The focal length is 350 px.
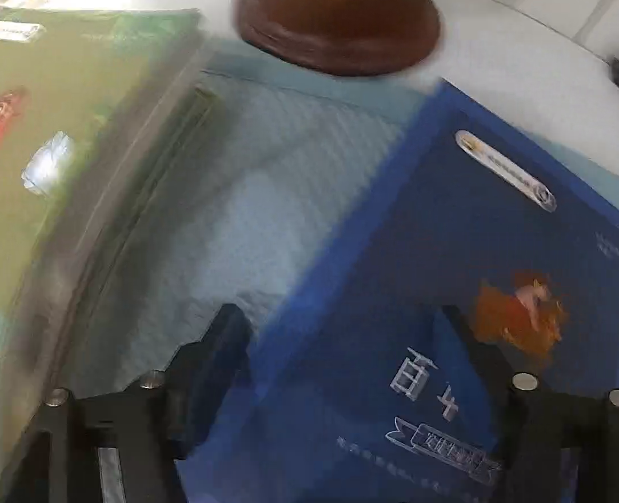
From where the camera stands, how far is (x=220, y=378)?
9.2cm

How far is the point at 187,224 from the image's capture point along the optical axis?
0.418 feet

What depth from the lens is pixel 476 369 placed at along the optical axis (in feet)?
0.25

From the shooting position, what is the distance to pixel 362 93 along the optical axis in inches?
6.00

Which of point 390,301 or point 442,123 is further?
point 442,123

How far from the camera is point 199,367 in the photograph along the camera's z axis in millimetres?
83

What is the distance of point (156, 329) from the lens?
0.12 meters

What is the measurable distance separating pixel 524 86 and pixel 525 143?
0.230 ft

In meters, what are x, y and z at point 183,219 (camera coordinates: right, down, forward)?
(-0.048, -0.012, 0.128)

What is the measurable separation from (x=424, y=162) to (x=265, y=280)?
8.0cm

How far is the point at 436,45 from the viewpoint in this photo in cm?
17.1

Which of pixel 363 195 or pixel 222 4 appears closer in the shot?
pixel 363 195

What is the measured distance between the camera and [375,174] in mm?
137

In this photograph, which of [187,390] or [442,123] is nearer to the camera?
[187,390]

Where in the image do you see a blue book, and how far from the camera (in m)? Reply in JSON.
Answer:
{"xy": [427, 248], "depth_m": 0.126}

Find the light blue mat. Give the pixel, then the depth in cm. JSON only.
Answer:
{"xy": [284, 147], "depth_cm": 14.0}

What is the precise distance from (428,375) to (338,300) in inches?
1.62

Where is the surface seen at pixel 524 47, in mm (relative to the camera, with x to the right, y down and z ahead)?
(158, -149, 192)

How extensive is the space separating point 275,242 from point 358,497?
0.316 ft
